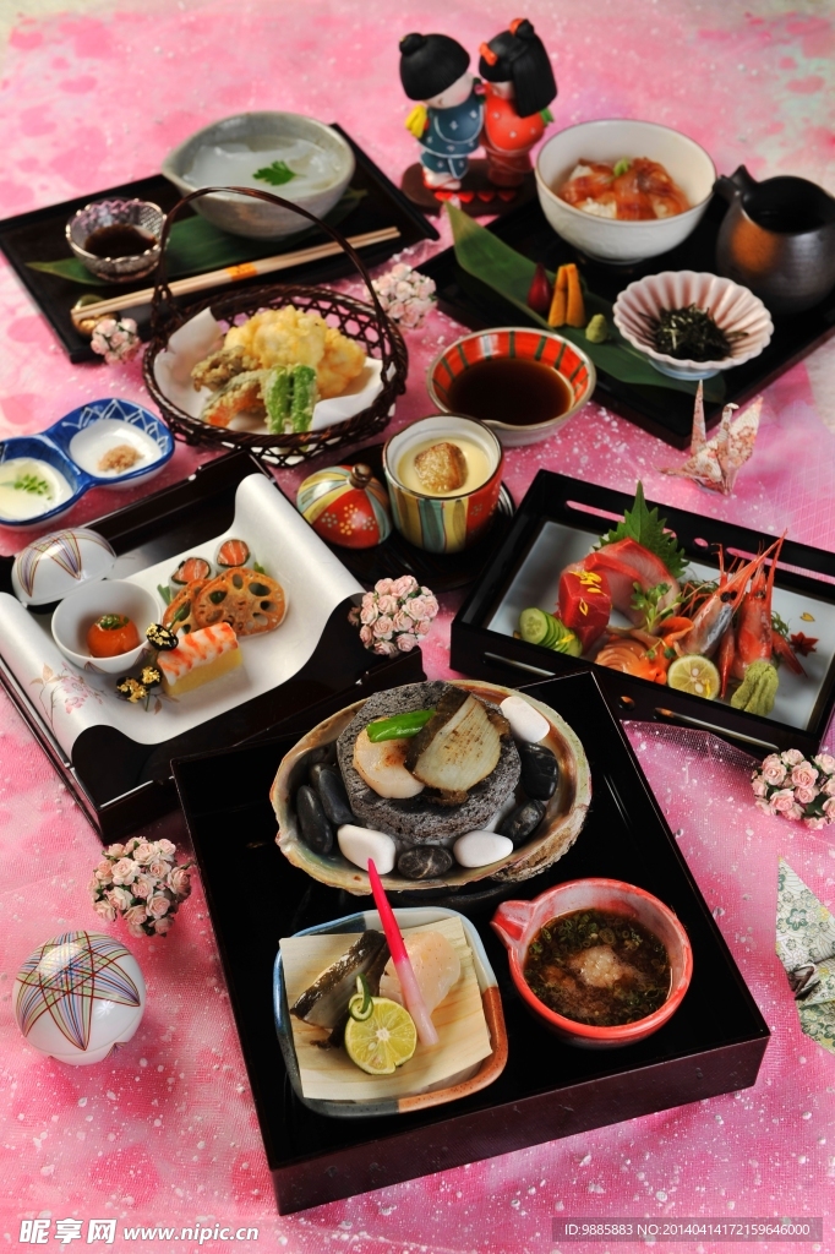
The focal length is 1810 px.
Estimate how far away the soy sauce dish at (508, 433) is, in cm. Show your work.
Edges: (427, 384), (596, 384)
Physical span ≈ 11.0 cm
Apparent span = 596 - 427 = 169 px
Distance = focal length · physical span / apparent span = 1810 · 11.0 / 169 = 117.8 cm
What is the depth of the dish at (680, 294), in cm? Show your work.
Edges: (615, 325), (773, 325)
Physical span ≈ 10.5 cm
Apparent span = 773 - 615 = 158 px
Distance = focal length · physical span / apparent span = 1810 · 10.5 / 158 = 120.3 cm
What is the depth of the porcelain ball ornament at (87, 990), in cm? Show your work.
Edges: (78, 930), (78, 1065)
Physical span ≈ 6.6 cm
Apparent span = 1065 - 930 = 135 px
Distance = focal length · physical span / apparent span = 1810 · 6.6 / 135 = 88.5 cm
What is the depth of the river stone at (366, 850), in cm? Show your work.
Edges: (337, 838), (395, 856)
Physical span ≈ 3.2 cm
Apparent span = √((395 - 337)² + (856 - 838)²) = 61 px
Distance = focal length · physical span / apparent span = 1810 · 3.2 / 61 = 95.0 cm
